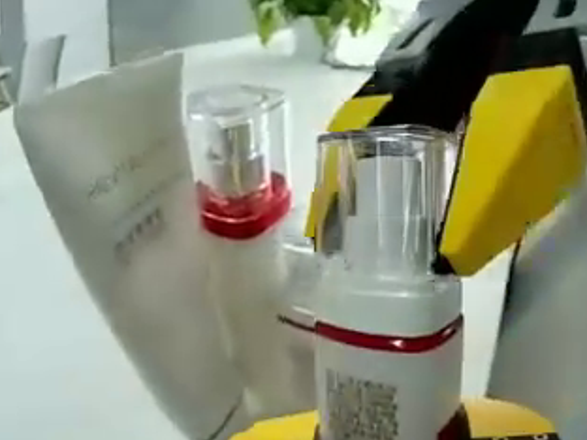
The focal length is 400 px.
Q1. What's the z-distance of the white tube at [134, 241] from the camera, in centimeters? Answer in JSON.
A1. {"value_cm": 10.8}

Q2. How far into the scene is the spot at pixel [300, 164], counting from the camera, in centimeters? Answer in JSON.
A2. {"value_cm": 47.7}

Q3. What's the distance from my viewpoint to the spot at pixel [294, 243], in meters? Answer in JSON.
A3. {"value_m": 0.149}

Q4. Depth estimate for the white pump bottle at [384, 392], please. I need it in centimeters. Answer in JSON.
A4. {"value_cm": 7.6}

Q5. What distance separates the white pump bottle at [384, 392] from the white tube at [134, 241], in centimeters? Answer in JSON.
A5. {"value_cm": 7.8}

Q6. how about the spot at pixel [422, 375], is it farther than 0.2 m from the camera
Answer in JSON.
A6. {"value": false}

